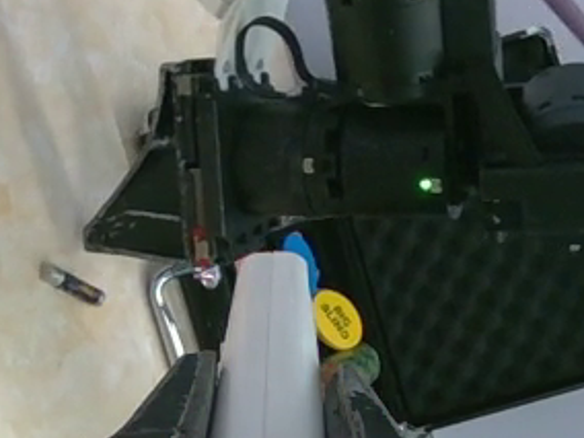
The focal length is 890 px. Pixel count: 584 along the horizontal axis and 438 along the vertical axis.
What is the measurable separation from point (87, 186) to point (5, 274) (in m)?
0.096

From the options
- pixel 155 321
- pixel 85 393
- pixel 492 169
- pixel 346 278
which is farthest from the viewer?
pixel 346 278

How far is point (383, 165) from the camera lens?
399mm

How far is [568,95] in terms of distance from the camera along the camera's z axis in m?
0.383

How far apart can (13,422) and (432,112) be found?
0.245 meters

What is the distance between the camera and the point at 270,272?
6.70 inches

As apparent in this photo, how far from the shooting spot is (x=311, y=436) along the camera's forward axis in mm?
112

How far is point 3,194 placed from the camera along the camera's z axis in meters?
0.459

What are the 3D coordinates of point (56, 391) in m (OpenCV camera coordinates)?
(-0.122, 0.090, 0.452)

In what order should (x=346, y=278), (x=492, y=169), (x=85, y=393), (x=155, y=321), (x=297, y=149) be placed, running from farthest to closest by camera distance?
(x=346, y=278), (x=155, y=321), (x=85, y=393), (x=297, y=149), (x=492, y=169)

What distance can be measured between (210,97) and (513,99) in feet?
0.446

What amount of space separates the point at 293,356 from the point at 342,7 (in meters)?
0.256

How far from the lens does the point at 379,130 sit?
15.68 inches

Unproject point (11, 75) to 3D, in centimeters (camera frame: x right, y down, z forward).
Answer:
(-15.5, -7.9, 48.9)

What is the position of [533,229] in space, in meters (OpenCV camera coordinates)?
(0.102, 0.005, 0.379)

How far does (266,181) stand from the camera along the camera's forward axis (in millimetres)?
422

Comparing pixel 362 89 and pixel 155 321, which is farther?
pixel 155 321

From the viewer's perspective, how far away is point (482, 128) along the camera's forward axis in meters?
0.381

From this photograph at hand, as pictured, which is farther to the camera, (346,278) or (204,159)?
(346,278)

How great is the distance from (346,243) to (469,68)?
38.9 cm

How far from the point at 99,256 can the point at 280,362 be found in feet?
1.311

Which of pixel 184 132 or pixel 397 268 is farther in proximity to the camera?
pixel 397 268

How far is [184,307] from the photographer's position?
1.863 feet
